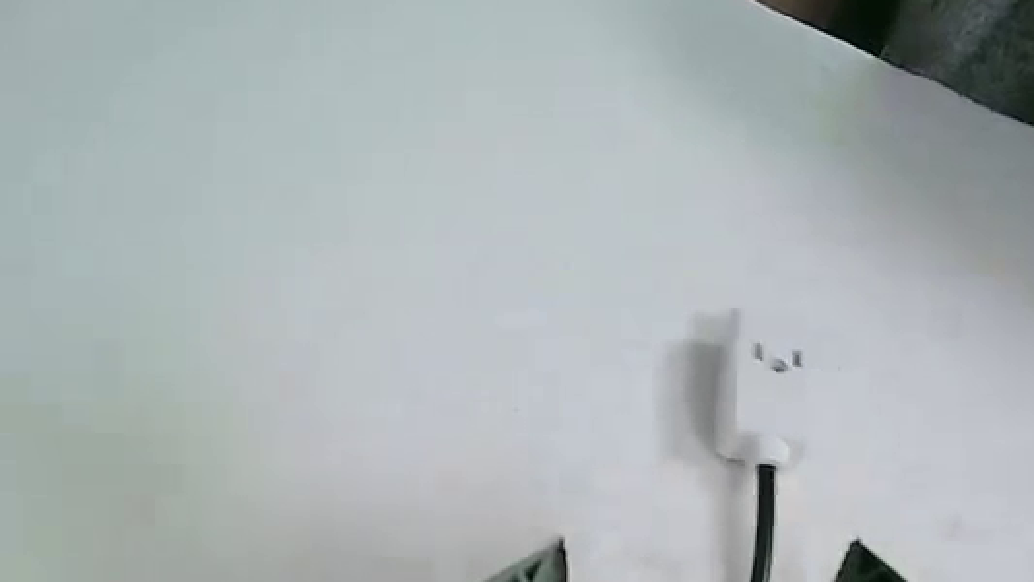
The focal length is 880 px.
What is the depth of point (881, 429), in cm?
25.1
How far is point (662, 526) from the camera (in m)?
0.222
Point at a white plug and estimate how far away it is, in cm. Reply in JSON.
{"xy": [761, 396], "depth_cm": 24.2}
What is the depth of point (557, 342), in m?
0.250
